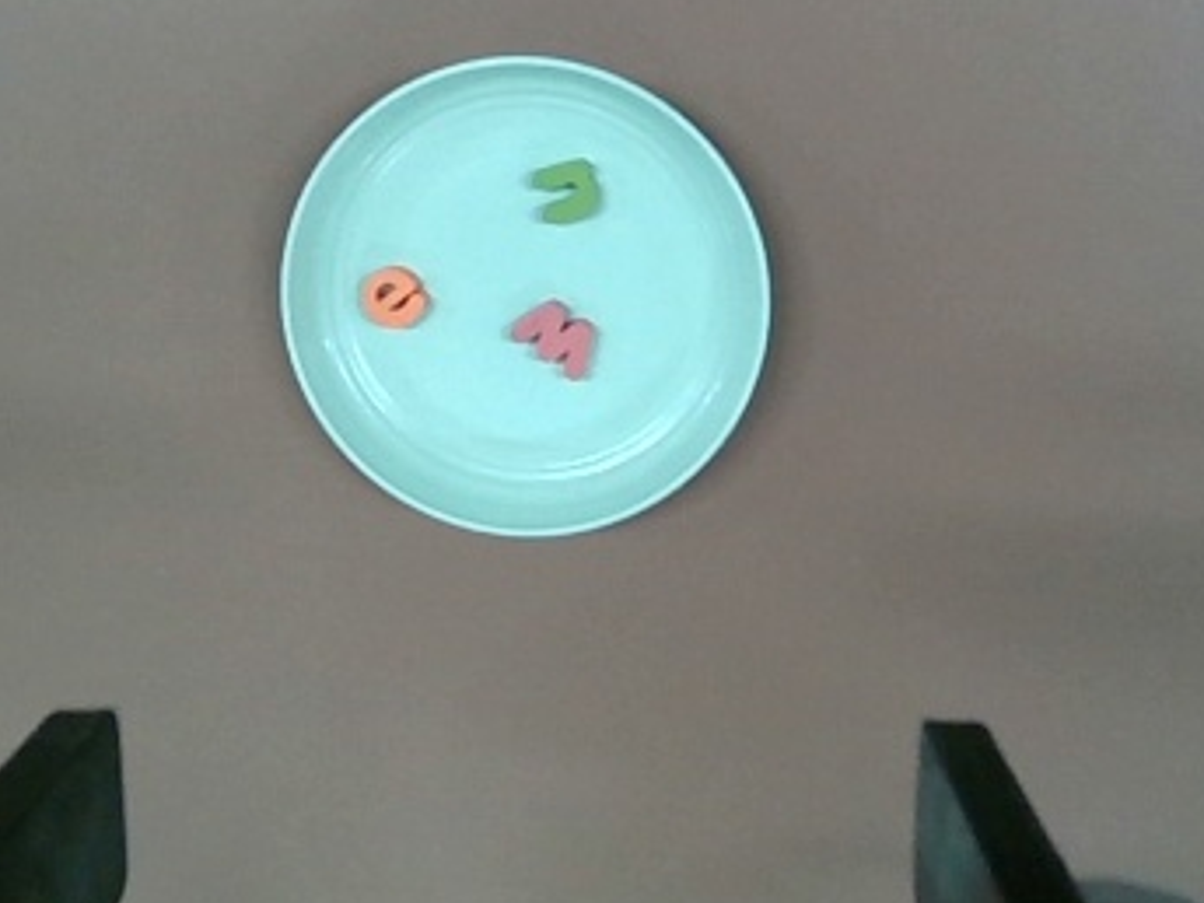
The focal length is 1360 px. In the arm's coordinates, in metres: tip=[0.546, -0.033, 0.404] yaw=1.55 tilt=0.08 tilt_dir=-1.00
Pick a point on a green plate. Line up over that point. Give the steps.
Green plate: at (372, 428)
Spot straight below the gripper: (650, 245)
Gap right in the picture ≈ -0.118 m
Gap up in the picture ≈ -0.076 m
Picture right, in the arm's axes = (cos(yaw), sin(yaw)) = (cos(1.55), sin(1.55)) = (0.021, 1.000)
Picture up, in the arm's axes = (-sin(yaw), cos(yaw)) = (-1.000, 0.021)
Move = gap right × picture right + gap up × picture up = -0.118 × (0.021, 1.000) + (-0.076) × (-1.000, 0.021) = (0.074, -0.120) m
New position = tip + move = (0.546, -0.033) + (0.074, -0.120) = (0.620, -0.153) m
Length of the move = √(0.074² + (-0.120)²) = 0.141 m
Lined up already (within 0.02 m)? 0.141 ≥ 0.02, so no
